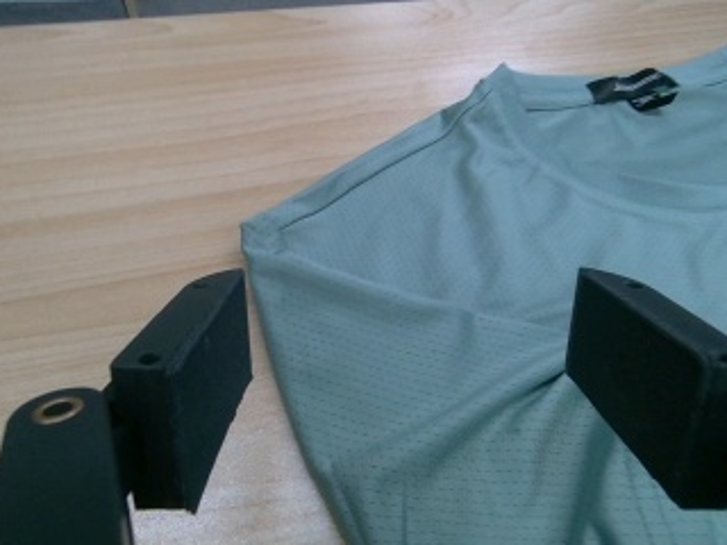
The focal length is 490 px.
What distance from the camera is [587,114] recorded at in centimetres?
25.9

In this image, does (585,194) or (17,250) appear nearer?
(17,250)

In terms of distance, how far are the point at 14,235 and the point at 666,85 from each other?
0.326 m

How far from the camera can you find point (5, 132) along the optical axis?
207 millimetres

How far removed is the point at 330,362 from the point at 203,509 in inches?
2.29

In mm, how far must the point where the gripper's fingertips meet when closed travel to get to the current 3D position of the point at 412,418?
64

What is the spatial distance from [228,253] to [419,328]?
78 millimetres

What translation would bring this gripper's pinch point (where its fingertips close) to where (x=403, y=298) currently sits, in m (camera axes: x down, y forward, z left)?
(0.003, 0.069, -0.006)

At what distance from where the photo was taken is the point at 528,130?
24.0cm

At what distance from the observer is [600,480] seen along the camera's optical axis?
0.482ft

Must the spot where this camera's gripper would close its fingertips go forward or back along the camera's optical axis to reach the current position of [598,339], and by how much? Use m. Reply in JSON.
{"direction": "back", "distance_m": 0.020}

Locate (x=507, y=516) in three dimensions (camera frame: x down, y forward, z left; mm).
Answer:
(73, 148, -43)

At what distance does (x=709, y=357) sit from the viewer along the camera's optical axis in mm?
68

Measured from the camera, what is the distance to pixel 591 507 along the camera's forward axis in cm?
14.4

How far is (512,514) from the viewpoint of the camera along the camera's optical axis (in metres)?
0.148

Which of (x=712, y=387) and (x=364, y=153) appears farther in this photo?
(x=364, y=153)

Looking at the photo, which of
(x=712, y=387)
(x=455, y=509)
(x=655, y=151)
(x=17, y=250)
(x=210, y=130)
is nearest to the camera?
(x=712, y=387)

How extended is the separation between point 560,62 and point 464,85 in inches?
2.70

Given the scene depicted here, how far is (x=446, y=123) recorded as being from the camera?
236mm

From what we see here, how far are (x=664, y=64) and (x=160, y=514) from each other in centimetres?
35.0

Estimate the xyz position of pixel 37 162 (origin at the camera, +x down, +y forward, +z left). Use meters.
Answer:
(-0.046, 0.201, 0.136)

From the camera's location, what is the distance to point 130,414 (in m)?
0.066

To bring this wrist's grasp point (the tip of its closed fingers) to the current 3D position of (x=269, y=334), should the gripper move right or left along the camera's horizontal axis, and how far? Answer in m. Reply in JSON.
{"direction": "left", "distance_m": 0.041}

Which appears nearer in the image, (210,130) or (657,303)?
(657,303)

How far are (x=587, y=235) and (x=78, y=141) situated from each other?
0.224m

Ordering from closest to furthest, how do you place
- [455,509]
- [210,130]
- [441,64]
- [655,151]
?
[455,509], [210,130], [655,151], [441,64]

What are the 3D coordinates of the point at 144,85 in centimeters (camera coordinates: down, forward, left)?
(-9.0, 23.4, 10.6)
